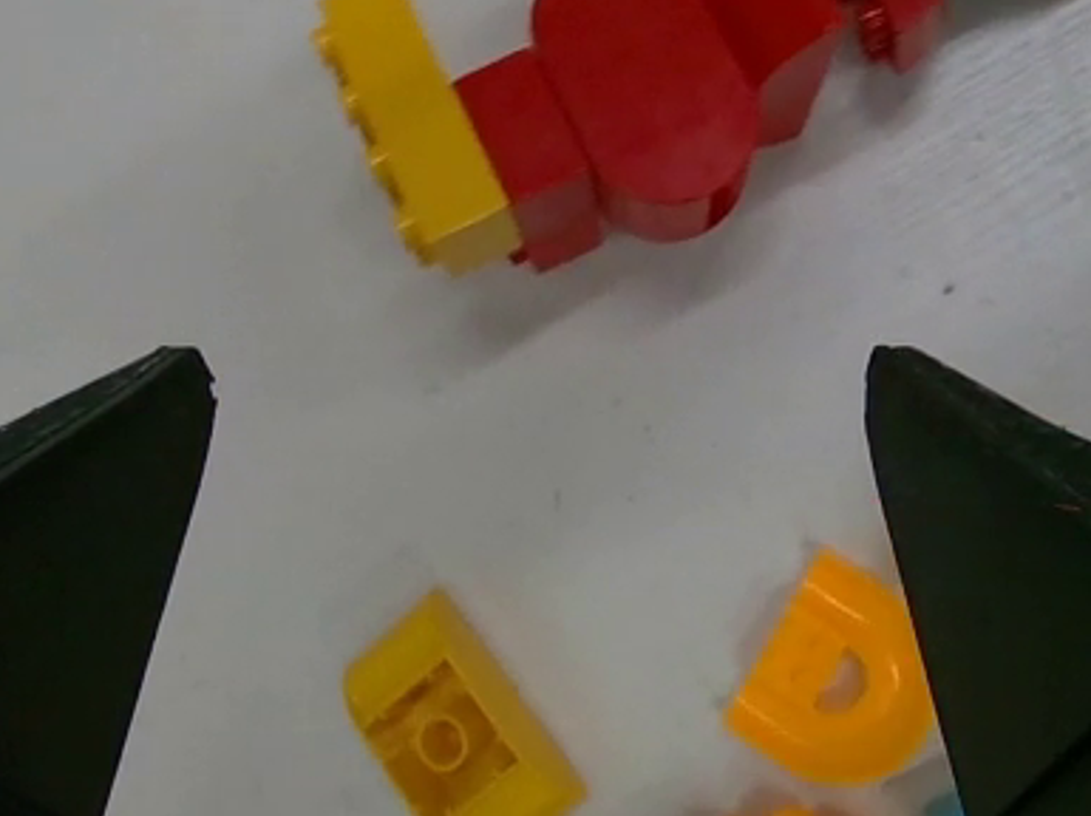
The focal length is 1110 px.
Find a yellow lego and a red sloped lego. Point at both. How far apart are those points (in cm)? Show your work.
Yellow lego: pixel (480, 772), depth ≈ 26.3 cm
Red sloped lego: pixel (650, 83), depth ≈ 23.5 cm
Offset across the image ≈ 16.4 cm
Depth offset = 26.3 − 23.5 = 2.8 cm
Straight-line distance = √(offset across the image² + depth offset²) = √(16.4² + 2.8²) = 16.6 cm
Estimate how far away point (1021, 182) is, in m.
0.264
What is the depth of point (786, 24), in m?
0.227
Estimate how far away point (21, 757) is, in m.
0.101
